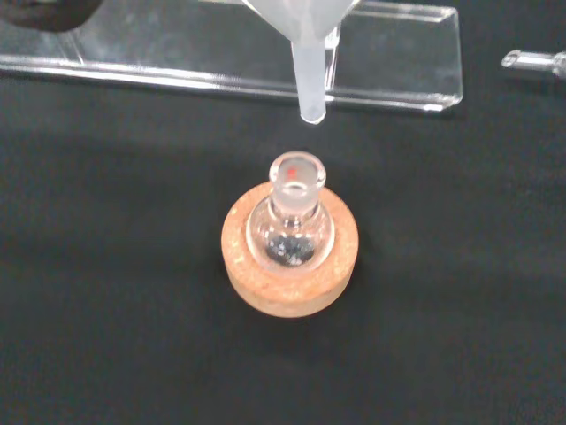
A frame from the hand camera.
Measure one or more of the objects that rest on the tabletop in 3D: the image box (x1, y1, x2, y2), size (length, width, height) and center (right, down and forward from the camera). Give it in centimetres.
- clear glass tube: [246, 151, 335, 275], [4.5, 3.9, 8.4], [0.5, 1.0, 29.1] cm

